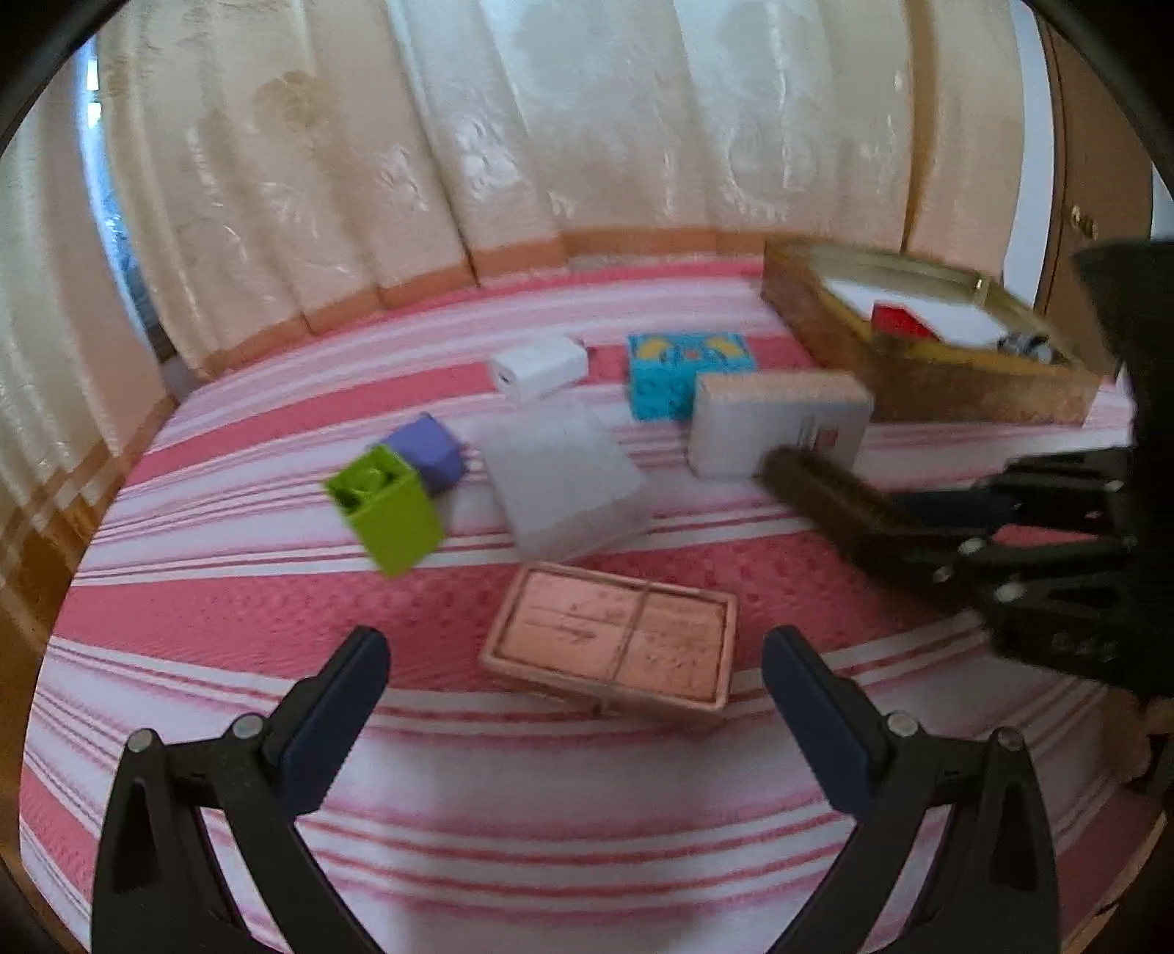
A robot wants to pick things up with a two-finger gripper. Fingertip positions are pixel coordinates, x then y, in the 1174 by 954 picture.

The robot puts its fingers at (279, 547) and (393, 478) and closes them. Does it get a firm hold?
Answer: No

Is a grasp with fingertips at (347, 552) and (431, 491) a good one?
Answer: Yes

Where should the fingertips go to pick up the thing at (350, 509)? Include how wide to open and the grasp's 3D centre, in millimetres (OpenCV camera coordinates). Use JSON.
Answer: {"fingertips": [[346, 567], [445, 492]], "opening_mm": 55, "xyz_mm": [-75, 11, 179]}

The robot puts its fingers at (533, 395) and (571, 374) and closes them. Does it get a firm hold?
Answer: No

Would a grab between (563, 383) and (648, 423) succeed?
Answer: No

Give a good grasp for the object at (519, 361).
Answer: [[506, 409], [594, 363]]

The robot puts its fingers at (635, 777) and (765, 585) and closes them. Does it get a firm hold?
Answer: Yes

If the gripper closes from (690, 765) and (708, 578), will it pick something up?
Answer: Yes

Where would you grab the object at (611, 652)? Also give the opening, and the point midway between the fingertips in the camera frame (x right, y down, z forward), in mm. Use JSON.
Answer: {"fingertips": [[591, 742], [635, 570]], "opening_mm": 65, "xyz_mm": [14, 49, 142]}

